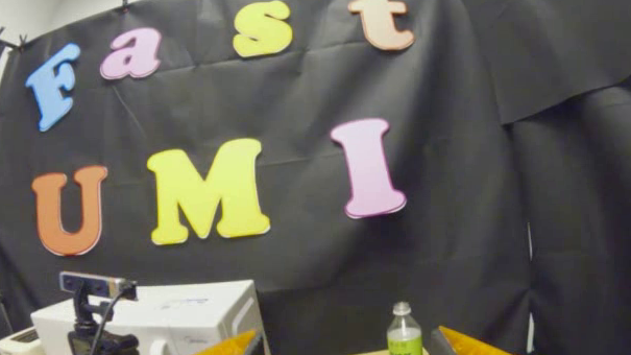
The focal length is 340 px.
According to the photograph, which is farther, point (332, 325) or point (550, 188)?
point (332, 325)

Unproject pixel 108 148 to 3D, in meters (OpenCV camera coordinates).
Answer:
(-0.631, -0.112, 0.873)

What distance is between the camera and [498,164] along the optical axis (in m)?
0.802

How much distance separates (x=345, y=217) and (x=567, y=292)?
619mm

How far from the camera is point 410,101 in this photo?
0.871 meters

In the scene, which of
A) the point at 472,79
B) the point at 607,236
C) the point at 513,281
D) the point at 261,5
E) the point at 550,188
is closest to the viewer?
the point at 607,236

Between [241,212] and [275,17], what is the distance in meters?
0.707

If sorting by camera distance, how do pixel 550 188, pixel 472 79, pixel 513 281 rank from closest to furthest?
pixel 550 188
pixel 513 281
pixel 472 79

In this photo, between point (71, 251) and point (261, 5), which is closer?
point (71, 251)

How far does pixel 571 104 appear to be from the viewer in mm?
571

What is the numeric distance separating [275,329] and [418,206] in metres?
0.528

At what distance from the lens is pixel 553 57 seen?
1.947ft

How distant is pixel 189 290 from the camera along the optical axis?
65.1 centimetres

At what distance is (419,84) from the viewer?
34.46 inches

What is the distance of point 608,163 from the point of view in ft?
1.584

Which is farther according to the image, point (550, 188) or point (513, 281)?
point (513, 281)

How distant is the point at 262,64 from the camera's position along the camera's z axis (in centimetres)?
94.2

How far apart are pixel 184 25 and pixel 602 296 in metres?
1.474

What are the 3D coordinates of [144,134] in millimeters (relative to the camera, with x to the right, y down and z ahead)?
(-514, -156, 901)

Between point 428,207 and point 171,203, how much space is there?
69.9 centimetres

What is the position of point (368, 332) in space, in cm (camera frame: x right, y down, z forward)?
(13.7, 46.0, 78.1)

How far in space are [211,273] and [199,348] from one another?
1.376 feet

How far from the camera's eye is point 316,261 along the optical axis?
81.7cm
